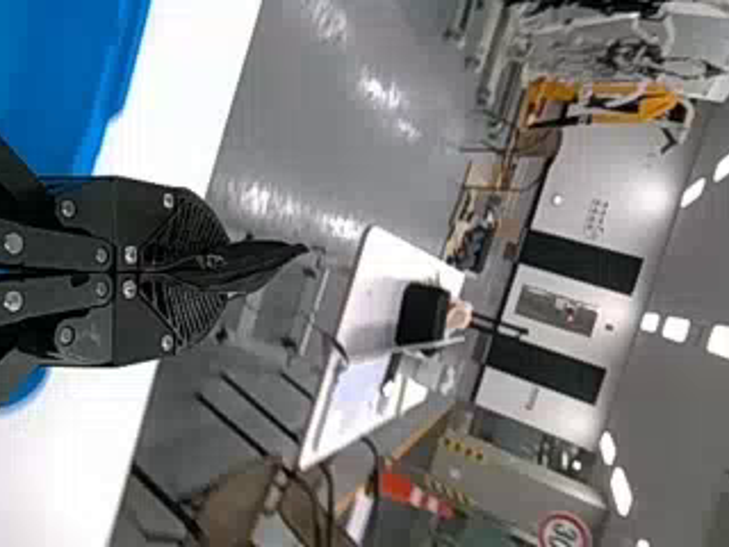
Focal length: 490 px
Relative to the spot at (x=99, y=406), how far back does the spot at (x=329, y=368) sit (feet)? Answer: 2.1 feet
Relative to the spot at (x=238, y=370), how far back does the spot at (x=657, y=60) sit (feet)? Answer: 3.9 feet
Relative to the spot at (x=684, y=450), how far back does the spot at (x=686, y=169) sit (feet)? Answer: 11.7 feet
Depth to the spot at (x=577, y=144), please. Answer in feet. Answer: 29.8 feet
